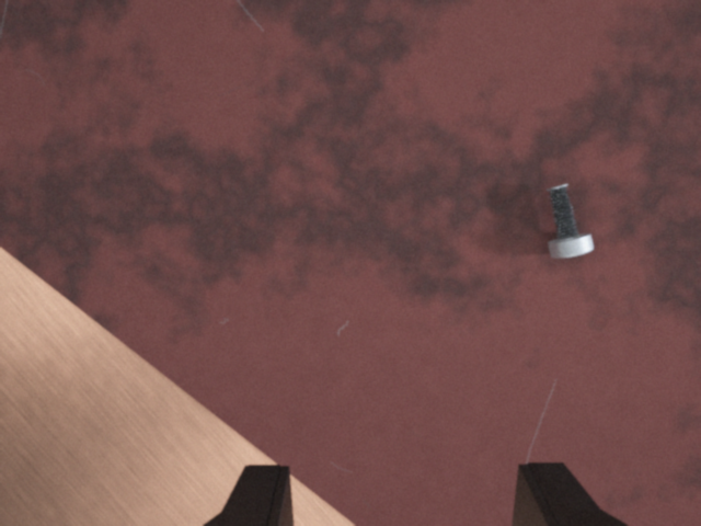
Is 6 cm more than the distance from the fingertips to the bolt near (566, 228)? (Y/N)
N

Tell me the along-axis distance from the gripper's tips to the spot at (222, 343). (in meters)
0.085 m

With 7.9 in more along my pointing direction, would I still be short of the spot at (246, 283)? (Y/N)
N

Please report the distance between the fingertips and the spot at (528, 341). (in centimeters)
9.7 cm

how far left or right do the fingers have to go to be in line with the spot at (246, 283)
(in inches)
left 2.3 in

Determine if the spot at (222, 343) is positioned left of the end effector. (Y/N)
Y

